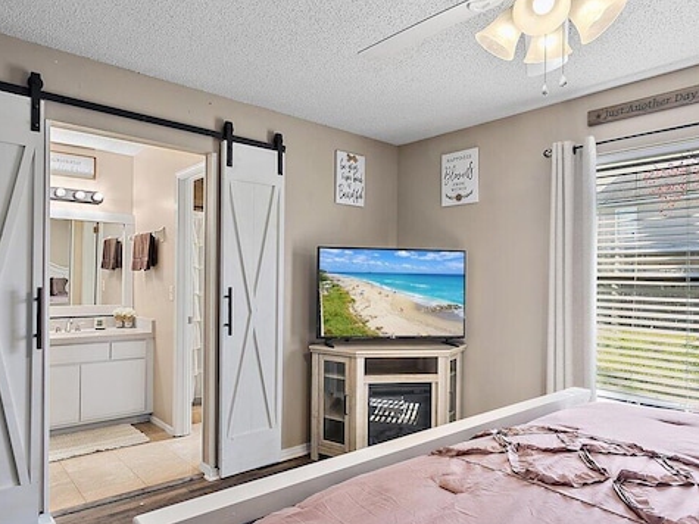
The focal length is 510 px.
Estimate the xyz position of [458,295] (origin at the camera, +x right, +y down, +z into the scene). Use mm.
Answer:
(793, 240, 3899)

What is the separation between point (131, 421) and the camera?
4.48 m

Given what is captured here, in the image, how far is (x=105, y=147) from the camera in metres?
4.62

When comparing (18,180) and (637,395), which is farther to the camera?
(637,395)

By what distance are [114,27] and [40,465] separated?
2228mm

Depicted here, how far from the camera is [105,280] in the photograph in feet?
15.3

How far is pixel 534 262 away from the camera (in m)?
3.64

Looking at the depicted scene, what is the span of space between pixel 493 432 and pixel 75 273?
154 inches

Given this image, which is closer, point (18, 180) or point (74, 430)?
point (18, 180)

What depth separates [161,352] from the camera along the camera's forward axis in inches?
175

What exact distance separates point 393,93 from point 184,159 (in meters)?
1.83

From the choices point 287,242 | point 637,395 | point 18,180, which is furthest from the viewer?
point 287,242

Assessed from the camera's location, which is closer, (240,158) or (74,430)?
(240,158)

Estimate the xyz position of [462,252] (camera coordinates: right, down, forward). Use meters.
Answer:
(0.83, -0.08, 3.90)

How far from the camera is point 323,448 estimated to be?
12.5 feet

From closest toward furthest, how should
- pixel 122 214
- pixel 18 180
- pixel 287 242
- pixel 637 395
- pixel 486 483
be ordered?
pixel 486 483, pixel 18 180, pixel 637 395, pixel 287 242, pixel 122 214

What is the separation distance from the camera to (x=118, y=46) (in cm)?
255

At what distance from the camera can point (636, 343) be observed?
3197mm

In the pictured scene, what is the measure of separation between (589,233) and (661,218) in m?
0.38

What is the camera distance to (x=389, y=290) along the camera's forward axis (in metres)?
3.83

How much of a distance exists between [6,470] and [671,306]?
11.9ft

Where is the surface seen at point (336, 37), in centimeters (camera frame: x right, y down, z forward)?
(-7, -112, 252)

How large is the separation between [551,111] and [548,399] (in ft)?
6.45
